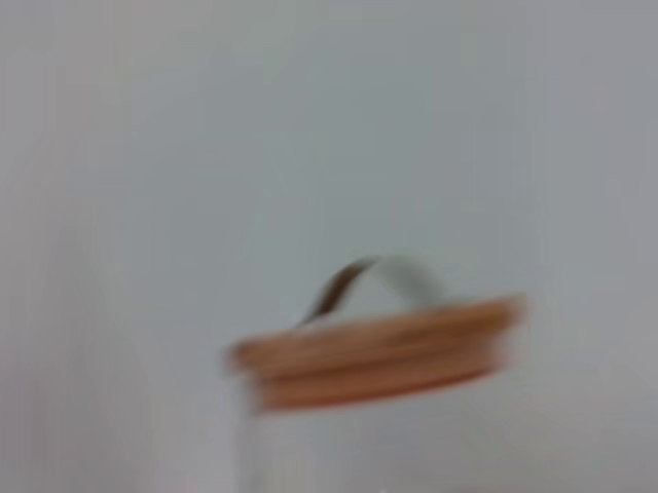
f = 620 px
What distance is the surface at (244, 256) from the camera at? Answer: 369 millimeters
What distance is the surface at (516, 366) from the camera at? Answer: 333 millimeters
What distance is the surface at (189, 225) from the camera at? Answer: 378 millimeters
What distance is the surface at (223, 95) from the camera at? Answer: 375 millimeters
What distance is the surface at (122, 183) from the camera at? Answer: 390 millimeters
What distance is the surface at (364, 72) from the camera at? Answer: 365 millimeters
